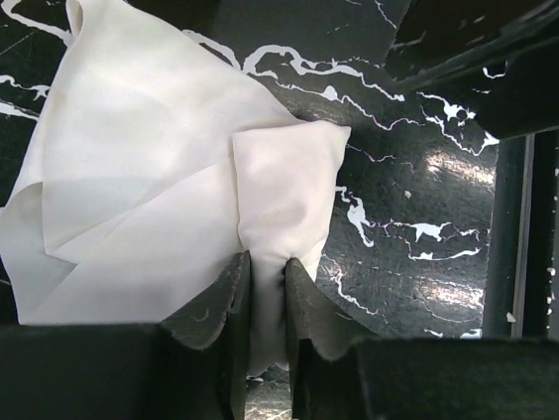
Camera distance of the spot at 437,191? Use m. Leave out the unit.
0.191

does the camera sit more than 0.2 m from the underwear located at 145,164
nope

Can you tell how far the spot at 98,134 is from the camera? Use m. Leave out the unit.
0.131

Estimate the camera's range to the spot at 166,81. Use m. Leave out the unit.
0.143

In this photo, does the spot at 44,258 lie less than 0.054 m from the point the shot was taken from?
nope

What's the depth to the spot at 375,260? Use m. Leave out the unit.
0.175

How far from the camera would you say the spot at 178,227 is? Use m. Leave out the unit.
0.143

